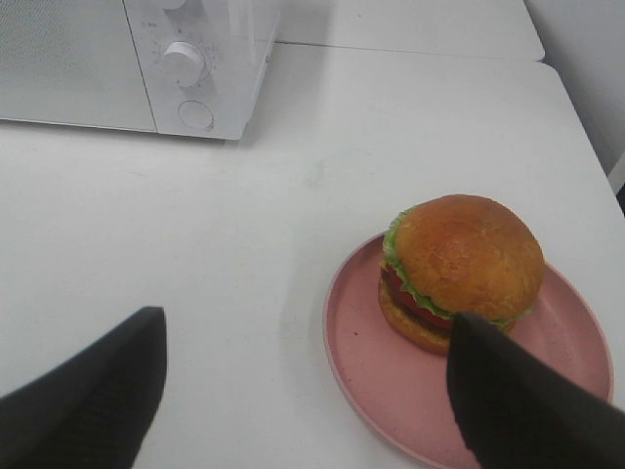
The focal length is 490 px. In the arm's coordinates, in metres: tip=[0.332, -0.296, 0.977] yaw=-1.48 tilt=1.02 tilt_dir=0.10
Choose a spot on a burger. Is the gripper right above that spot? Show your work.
Burger: at (461, 266)
Where the gripper would land: below the image
Offset right in the image ≈ 0.100 m
Offset up in the image ≈ 0.119 m
Image right, in the arm's axes = (cos(yaw), sin(yaw)) = (cos(-1.48), sin(-1.48)) = (0.091, -0.996)
Image up, in the arm's axes = (-sin(yaw), cos(yaw)) = (0.996, 0.091)
Move = offset right × image right + offset up × image up = 0.100 × (0.091, -0.996) + 0.119 × (0.996, 0.091) = (0.128, -0.089) m
New position = tip + move = (0.332, -0.296) + (0.128, -0.089) = (0.460, -0.385) m
Length of the move = √(0.128² + (-0.089)²) = 0.156 m
Lined up (within 0.02 m)? 0.156 ≥ 0.02, so no
